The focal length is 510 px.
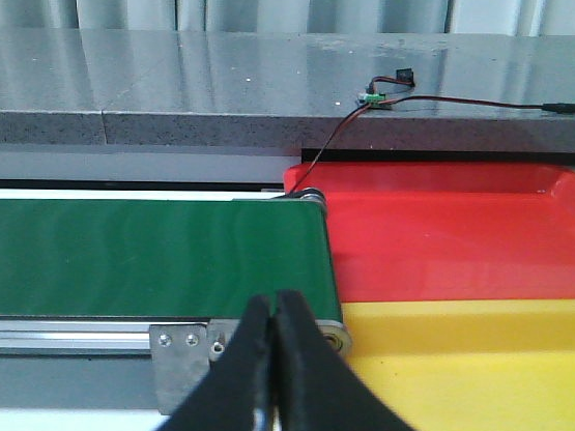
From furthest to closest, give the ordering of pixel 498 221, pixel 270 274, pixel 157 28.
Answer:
pixel 157 28, pixel 498 221, pixel 270 274

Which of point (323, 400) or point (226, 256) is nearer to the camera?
point (323, 400)

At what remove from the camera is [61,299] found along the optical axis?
306 millimetres

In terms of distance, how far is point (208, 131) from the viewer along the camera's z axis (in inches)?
21.84

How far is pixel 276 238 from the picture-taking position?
1.225 feet

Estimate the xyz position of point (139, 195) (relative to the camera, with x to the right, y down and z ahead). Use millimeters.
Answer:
(-173, -24, 591)

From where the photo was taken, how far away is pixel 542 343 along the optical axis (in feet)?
1.214

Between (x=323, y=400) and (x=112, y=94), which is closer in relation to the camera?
(x=323, y=400)

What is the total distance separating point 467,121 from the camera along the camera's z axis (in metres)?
0.553

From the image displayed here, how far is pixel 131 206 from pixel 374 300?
0.673 ft

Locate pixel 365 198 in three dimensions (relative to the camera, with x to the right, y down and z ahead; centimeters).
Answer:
(8.9, -2.0, 58.7)

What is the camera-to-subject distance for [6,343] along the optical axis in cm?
29.4

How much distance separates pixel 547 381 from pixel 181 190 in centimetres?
42.2

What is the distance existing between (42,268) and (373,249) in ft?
0.948

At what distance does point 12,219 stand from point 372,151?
37.8 centimetres

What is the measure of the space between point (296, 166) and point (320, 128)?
0.176 ft

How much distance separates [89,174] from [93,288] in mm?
321

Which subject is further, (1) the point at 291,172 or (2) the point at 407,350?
(1) the point at 291,172

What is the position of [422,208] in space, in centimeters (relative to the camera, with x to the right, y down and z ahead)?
(14.7, -0.8, 56.6)

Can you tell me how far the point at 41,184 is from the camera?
0.606 m

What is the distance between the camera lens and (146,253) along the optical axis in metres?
0.353

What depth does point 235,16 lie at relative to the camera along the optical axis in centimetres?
112.4

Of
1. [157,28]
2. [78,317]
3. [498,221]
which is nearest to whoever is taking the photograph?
[78,317]
